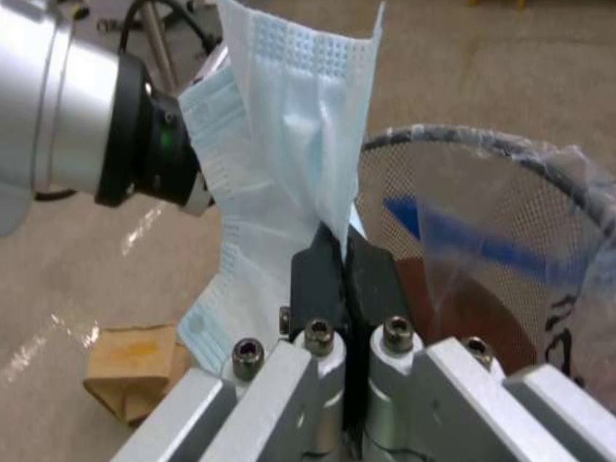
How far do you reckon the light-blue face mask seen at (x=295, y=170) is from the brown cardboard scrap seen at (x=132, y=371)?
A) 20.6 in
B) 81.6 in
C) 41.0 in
A) 20.6 in
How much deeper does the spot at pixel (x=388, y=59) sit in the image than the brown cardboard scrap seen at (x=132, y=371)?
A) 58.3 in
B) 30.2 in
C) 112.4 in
B) 30.2 in
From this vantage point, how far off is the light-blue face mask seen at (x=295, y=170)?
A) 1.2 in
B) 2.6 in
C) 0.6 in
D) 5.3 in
D) 5.3 in
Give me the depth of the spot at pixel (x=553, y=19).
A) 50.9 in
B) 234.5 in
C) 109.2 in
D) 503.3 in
A) 50.9 in
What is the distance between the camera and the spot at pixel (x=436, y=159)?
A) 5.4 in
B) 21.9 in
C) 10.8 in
C) 10.8 in
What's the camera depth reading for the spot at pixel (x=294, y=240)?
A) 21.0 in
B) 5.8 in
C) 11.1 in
B) 5.8 in
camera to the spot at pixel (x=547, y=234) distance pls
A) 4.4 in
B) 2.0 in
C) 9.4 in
C) 9.4 in
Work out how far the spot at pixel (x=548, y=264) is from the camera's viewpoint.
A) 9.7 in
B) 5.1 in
A) 9.7 in
